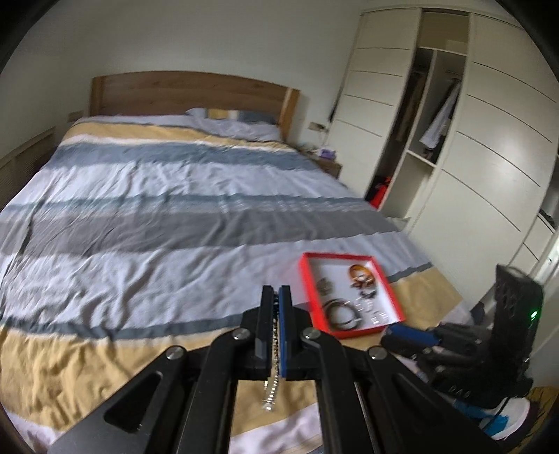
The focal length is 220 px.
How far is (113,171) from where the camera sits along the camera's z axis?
65.0cm

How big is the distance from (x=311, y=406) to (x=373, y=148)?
6.000 ft

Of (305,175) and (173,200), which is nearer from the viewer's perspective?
(173,200)

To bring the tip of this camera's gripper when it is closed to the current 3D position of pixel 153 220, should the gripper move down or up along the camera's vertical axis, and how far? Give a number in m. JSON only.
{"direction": "up", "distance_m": 0.073}

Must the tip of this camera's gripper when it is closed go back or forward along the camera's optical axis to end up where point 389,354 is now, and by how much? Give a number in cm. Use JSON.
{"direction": "back", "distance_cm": 6.7}

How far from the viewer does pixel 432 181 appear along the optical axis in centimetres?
113.9

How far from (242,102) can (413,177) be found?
1.624 metres

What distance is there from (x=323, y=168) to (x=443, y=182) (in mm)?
1107

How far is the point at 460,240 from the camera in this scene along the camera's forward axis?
3.228 feet

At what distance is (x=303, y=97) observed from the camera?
1.760m

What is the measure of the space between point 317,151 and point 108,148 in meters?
1.818

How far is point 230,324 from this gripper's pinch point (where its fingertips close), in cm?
24.8

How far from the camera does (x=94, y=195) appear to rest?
0.499 metres

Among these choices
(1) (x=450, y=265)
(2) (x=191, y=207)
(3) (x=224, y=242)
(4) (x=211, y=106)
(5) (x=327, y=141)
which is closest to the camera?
(3) (x=224, y=242)

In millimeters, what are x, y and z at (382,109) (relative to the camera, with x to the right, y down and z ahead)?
(886, -1052, 1411)

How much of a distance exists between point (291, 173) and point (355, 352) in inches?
40.85

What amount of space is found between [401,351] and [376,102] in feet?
6.421

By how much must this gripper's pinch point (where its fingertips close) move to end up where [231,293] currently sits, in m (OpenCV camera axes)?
(-0.085, 0.075, 0.260)

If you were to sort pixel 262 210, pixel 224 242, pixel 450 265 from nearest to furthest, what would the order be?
1. pixel 224 242
2. pixel 262 210
3. pixel 450 265

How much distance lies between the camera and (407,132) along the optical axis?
1.331 meters

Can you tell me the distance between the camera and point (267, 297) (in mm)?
111

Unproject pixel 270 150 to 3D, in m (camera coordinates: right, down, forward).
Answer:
(-0.038, -0.565, 1.355)

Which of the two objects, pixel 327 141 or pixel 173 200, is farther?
pixel 327 141

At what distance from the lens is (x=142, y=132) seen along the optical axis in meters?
1.042

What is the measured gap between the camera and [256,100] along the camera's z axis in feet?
5.211

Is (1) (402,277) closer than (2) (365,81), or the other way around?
(1) (402,277)

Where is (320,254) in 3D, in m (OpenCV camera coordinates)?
(0.104, 0.046, 0.496)
